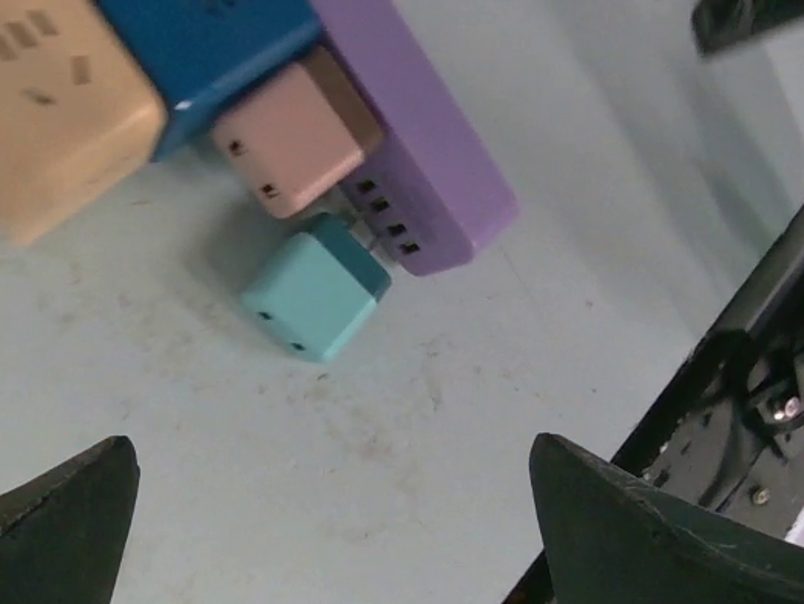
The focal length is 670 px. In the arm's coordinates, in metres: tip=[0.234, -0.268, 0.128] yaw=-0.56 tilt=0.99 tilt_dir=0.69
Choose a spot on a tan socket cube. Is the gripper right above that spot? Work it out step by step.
Tan socket cube: pixel (283, 135)
Spot straight below the gripper: (204, 427)
Error right in the image ≈ 0.014 m
Error up in the image ≈ 0.098 m
Image right, in the arm's axes = (cos(yaw), sin(yaw)) = (cos(-0.56), sin(-0.56)) = (0.847, -0.531)
Image up, in the arm's axes = (-sin(yaw), cos(yaw)) = (0.531, 0.847)
Move = error right · image right + error up · image up = 0.014 · (0.847, -0.531) + 0.098 · (0.531, 0.847) = (0.064, 0.076) m
Goal = tip + move = (0.234, -0.268) + (0.064, 0.076) = (0.298, -0.192) m
Distance to move = √(0.064² + 0.076²) = 0.099 m
Lined up (within 0.02 m)? 0.099 ≥ 0.02, so no
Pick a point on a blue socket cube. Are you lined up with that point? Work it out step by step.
Blue socket cube: pixel (314, 294)
Spot straight below the gripper: (204, 427)
Error right in the image ≈ 0.035 m
Error up in the image ≈ 0.050 m
Image right, in the arm's axes = (cos(yaw), sin(yaw)) = (cos(-0.56), sin(-0.56)) = (0.847, -0.531)
Image up, in the arm's axes = (-sin(yaw), cos(yaw)) = (0.531, 0.847)
Move = error right · image right + error up · image up = 0.035 · (0.847, -0.531) + 0.050 · (0.531, 0.847) = (0.056, 0.024) m
Goal = tip + move = (0.234, -0.268) + (0.056, 0.024) = (0.290, -0.244) m
Distance to move = √(0.056² + 0.024²) = 0.061 m
Lined up (within 0.02 m)? 0.061 ≥ 0.02, so no
